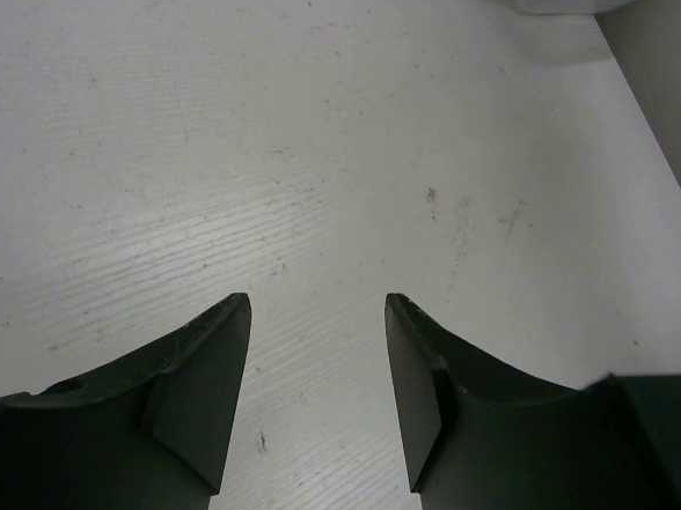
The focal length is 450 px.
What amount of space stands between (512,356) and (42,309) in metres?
0.288

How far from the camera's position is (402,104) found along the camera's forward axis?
334 mm

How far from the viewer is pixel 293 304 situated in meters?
0.248

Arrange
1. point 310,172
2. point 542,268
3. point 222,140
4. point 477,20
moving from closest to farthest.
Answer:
point 222,140
point 310,172
point 542,268
point 477,20

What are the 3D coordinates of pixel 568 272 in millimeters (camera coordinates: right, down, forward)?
(190, 15, 380)

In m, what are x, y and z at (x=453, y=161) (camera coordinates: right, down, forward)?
(0.086, -0.071, 0.345)

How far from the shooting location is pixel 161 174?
9.08 inches

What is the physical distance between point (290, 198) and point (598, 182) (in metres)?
0.335

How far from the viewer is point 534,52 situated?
0.449 m

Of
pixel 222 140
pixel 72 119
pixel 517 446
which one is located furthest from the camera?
pixel 222 140

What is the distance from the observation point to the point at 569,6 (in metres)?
0.471

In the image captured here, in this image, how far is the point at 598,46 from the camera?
522 mm

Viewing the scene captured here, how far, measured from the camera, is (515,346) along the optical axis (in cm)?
32.7

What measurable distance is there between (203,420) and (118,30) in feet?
0.757

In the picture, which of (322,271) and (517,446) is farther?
(322,271)

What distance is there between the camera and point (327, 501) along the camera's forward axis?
0.230m

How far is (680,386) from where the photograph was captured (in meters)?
0.034

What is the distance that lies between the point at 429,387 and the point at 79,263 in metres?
0.178

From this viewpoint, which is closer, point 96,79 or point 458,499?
point 458,499

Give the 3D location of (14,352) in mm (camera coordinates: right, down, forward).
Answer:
(-134, 40, 180)

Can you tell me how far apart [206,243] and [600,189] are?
387 mm

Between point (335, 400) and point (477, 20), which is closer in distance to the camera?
point (335, 400)

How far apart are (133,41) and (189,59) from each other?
30mm
